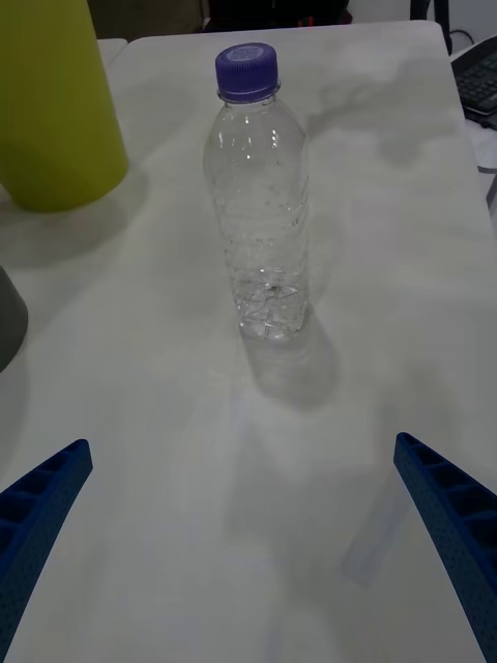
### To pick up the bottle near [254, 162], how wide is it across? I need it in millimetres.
About 59 mm across.

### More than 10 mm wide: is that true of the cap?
Yes.

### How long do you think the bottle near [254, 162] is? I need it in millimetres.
Roughly 207 mm.

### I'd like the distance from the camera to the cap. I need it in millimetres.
Roughly 191 mm.

